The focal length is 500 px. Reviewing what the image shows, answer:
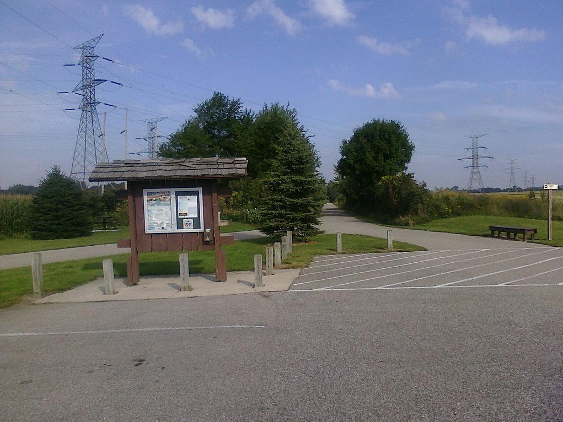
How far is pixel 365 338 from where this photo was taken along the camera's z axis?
264 inches

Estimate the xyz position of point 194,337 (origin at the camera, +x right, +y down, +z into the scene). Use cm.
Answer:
(-124, 182, 713)

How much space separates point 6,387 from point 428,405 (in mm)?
4327

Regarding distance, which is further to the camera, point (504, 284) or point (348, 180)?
point (348, 180)

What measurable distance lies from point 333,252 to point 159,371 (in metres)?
13.3

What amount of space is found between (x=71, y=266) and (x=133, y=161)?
17.8 ft

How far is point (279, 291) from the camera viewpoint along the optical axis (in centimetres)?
1077

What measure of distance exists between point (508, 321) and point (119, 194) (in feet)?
29.8

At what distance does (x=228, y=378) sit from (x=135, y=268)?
747cm

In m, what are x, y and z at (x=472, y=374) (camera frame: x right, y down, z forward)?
(1.99, 1.71, 5.16)

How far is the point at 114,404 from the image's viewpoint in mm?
4727

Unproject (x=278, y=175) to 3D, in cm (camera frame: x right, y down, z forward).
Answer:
(-15, -159, 2214)

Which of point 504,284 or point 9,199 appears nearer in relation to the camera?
point 504,284

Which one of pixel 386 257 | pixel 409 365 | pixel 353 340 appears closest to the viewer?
pixel 409 365

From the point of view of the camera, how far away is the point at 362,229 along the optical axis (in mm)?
31544

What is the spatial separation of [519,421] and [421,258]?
1245 cm

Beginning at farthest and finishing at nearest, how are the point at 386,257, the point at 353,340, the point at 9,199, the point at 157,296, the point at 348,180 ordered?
the point at 348,180 > the point at 9,199 > the point at 386,257 > the point at 157,296 > the point at 353,340

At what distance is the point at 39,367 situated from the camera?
19.5 feet

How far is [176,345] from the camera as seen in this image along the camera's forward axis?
674 cm

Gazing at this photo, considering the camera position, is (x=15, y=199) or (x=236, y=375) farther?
(x=15, y=199)

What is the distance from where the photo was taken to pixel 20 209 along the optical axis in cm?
3115

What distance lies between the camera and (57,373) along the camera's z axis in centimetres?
568

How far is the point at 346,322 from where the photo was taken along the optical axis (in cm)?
774
